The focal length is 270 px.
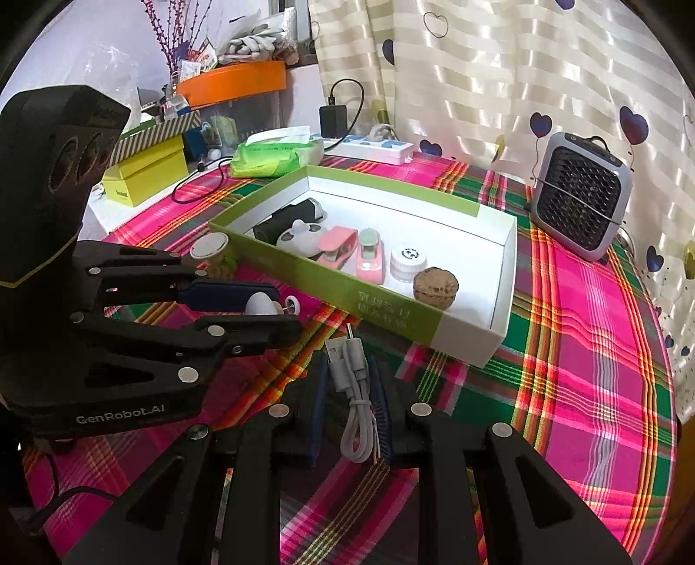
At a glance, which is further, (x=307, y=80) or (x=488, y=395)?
(x=307, y=80)

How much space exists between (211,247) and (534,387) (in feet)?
0.829

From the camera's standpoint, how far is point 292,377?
0.488ft

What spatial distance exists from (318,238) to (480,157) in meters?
0.394

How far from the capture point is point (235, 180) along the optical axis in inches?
14.84

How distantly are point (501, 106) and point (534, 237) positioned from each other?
26.0 cm

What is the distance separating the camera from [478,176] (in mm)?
388

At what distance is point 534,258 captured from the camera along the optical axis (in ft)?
0.741

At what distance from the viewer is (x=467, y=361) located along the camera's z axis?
14.8 cm

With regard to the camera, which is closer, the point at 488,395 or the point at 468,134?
the point at 488,395

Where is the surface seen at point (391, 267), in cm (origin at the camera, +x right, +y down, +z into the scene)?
(3.4, -1.8, 19.9)

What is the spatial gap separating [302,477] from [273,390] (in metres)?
0.054

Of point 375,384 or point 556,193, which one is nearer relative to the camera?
point 375,384

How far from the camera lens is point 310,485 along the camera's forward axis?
105 mm

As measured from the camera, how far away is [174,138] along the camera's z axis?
380 mm

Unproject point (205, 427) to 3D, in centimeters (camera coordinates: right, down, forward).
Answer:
(-4.3, 4.2, 6.7)

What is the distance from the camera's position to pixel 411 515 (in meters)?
0.091
